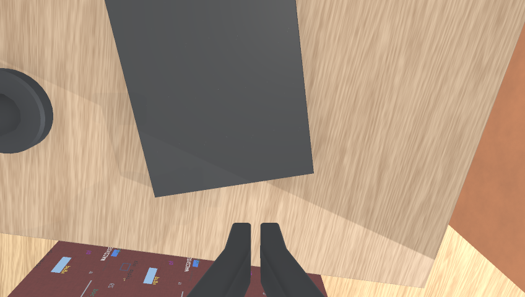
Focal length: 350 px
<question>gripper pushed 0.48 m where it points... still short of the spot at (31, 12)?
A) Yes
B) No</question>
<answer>B) No</answer>
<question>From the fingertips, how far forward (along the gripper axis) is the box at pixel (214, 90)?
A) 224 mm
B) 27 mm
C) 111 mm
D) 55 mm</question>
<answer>A) 224 mm</answer>
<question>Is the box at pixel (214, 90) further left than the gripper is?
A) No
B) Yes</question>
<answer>B) Yes</answer>
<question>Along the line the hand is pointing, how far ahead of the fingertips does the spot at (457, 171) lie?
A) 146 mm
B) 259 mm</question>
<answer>B) 259 mm</answer>
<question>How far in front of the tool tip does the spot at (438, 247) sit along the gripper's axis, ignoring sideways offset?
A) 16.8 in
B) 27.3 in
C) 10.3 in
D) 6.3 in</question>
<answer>C) 10.3 in</answer>
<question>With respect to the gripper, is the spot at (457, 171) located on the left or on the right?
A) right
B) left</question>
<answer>A) right</answer>
